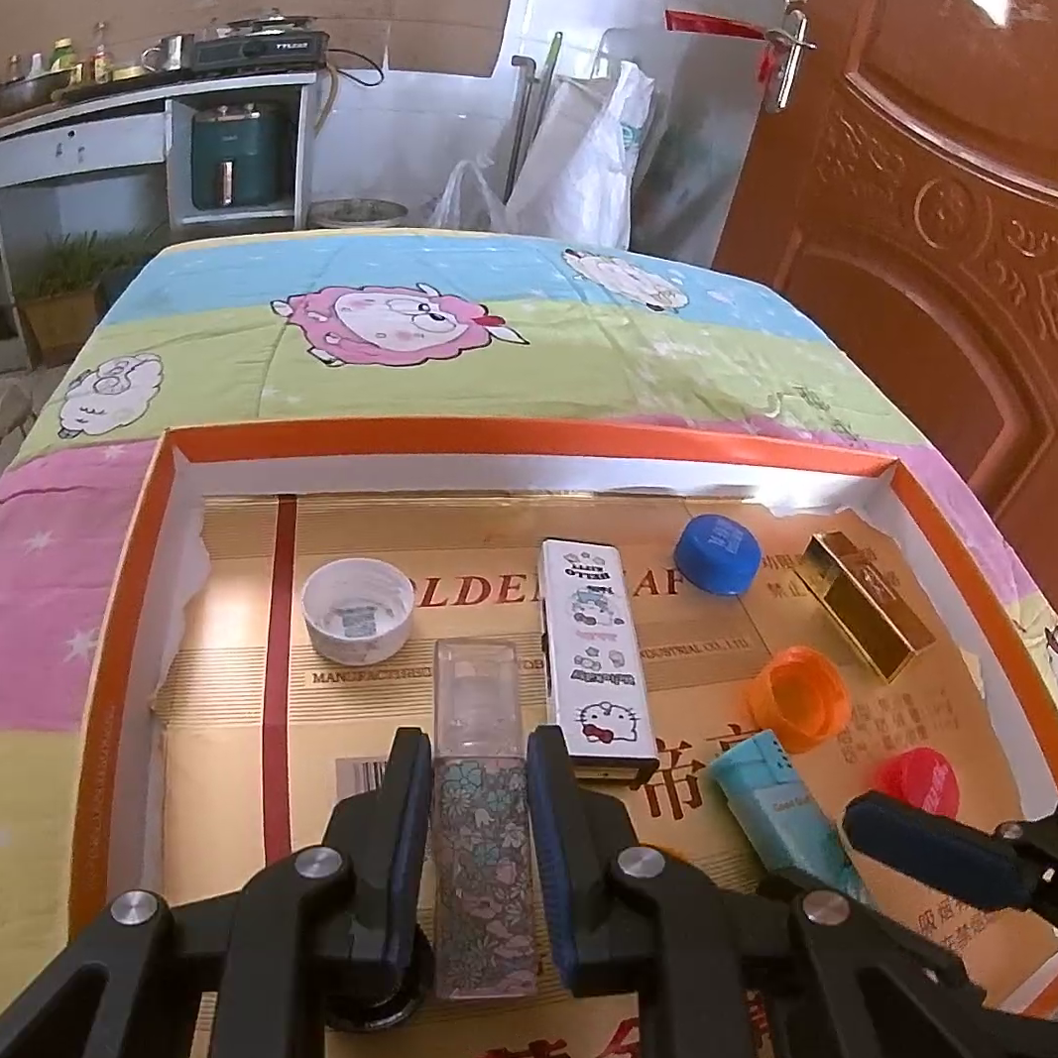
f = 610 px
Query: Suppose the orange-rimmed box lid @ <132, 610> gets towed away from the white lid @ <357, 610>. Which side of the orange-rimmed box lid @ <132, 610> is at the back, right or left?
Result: right
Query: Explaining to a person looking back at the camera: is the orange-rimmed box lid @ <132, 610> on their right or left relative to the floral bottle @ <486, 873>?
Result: right
